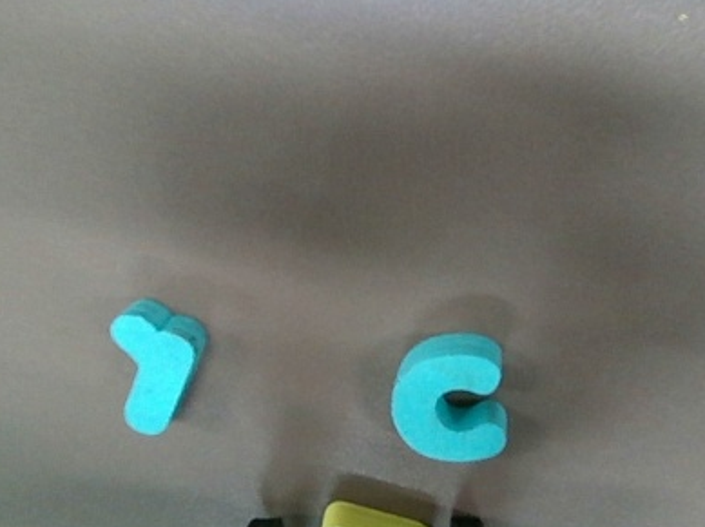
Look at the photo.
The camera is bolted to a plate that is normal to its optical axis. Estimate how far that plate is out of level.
24 deg
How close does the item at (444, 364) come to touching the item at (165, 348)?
1.5 inches
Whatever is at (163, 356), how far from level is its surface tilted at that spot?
3 deg
